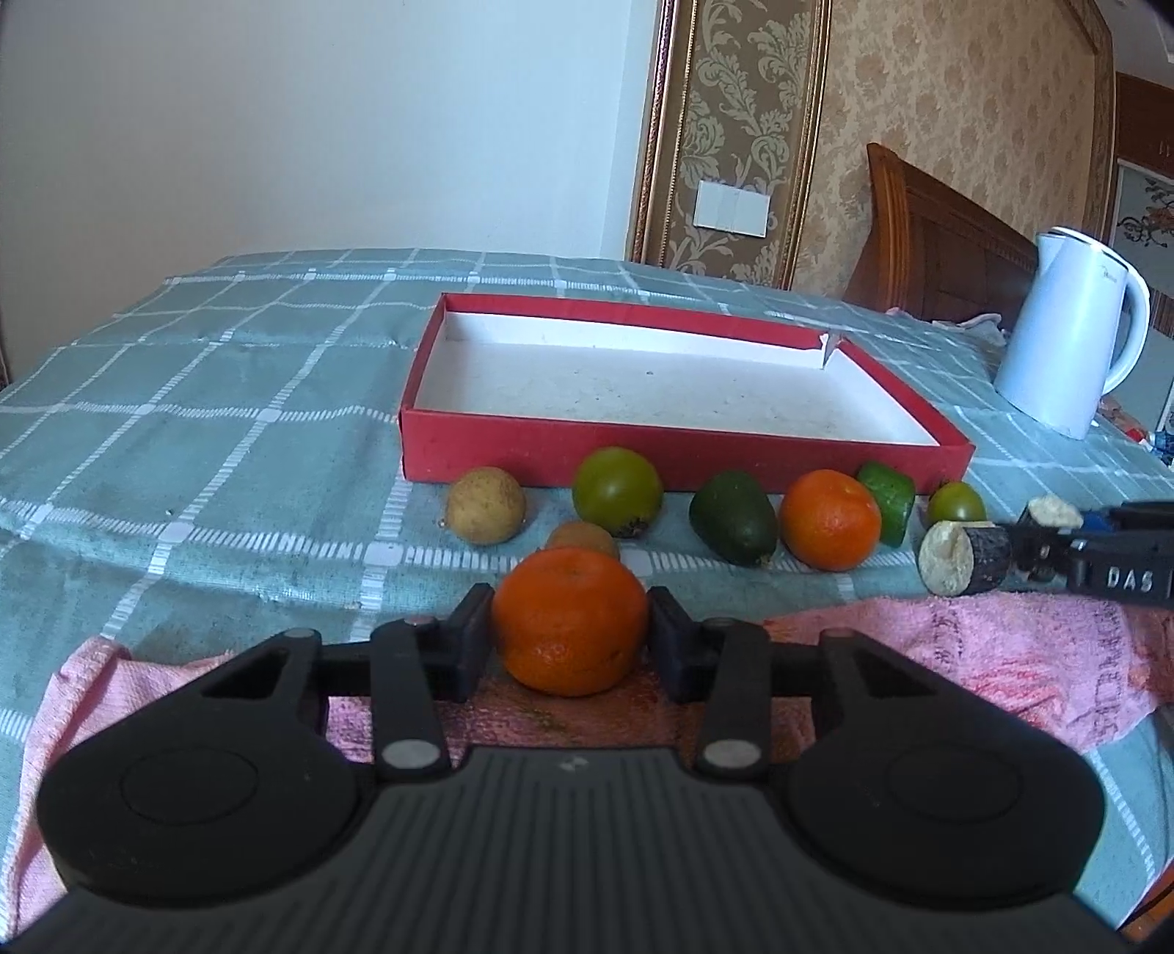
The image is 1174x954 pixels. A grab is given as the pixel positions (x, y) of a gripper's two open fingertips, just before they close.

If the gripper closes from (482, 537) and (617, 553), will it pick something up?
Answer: No

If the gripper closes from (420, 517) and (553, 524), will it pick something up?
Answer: Yes

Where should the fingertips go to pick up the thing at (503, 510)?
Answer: [[420, 520], [552, 525]]

